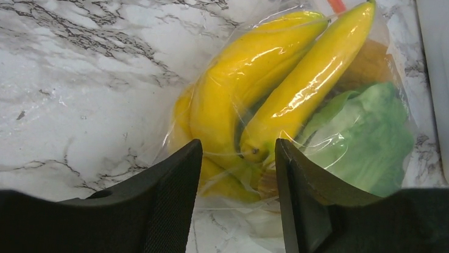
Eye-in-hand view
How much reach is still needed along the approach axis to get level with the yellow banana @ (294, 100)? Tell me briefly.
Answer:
Looks like 4.0 cm.
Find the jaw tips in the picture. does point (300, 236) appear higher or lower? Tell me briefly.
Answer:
In the picture, point (300, 236) appears lower than the jaw tips.
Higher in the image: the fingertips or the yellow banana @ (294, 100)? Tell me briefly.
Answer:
In the image, the yellow banana @ (294, 100) appears higher than the fingertips.
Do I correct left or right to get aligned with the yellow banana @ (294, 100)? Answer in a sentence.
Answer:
The answer is right.
